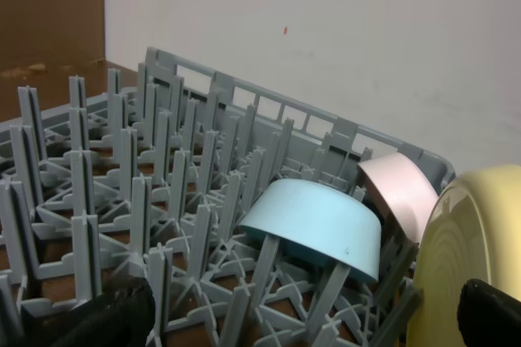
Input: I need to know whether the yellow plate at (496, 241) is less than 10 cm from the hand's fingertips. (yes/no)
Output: yes
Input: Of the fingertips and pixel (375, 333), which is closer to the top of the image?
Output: the fingertips
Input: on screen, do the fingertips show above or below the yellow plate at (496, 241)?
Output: below
